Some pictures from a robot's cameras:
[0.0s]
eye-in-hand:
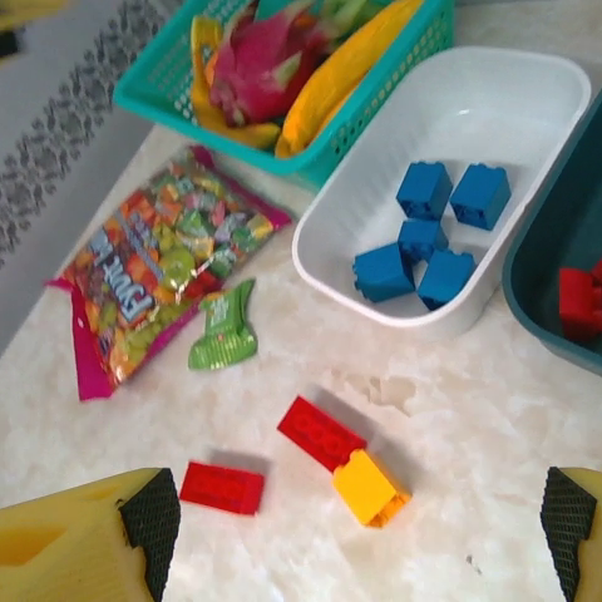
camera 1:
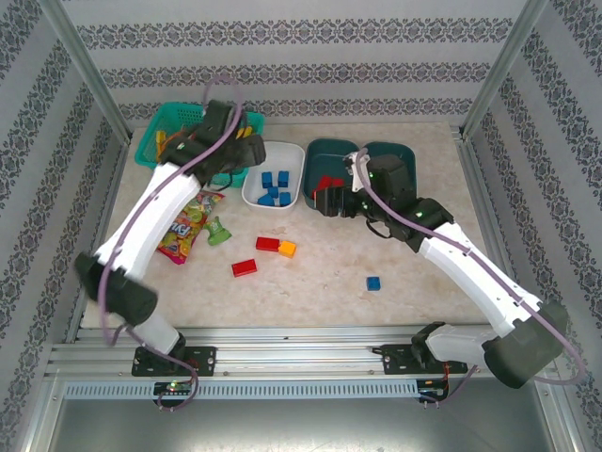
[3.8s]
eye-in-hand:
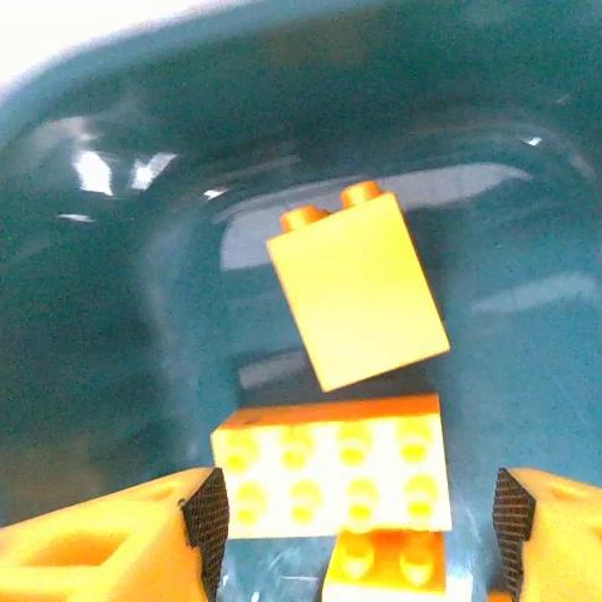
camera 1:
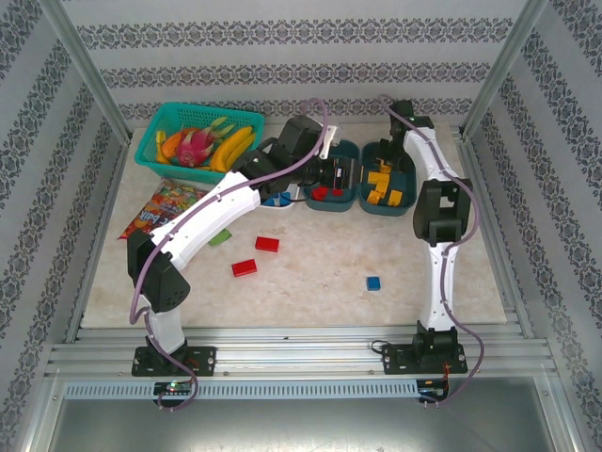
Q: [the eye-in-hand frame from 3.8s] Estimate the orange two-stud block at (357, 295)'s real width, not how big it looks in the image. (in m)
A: 0.032
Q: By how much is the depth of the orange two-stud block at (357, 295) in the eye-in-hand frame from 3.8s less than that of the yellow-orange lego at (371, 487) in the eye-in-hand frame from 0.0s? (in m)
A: 0.211
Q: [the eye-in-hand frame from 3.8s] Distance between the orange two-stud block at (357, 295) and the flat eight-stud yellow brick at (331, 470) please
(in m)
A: 0.051
